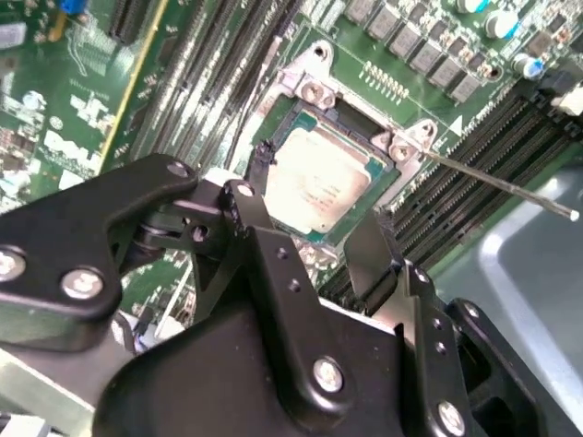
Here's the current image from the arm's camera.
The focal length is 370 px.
Q1. Tell me the distance between the camera and the spot at pixel (373, 312). Use inches.
A1. 4.7

Q2. Measure the straight-line distance from the spot at pixel (571, 58) to the spot at pixel (204, 70). Use inches.
A2. 5.6

Q3. Estimate the distance between the camera and the spot at pixel (222, 100). Use inches.
A3. 6.0

Q4. From where this photo was taken, how far away is the spot at pixel (571, 58) in inches?
A4. 5.5

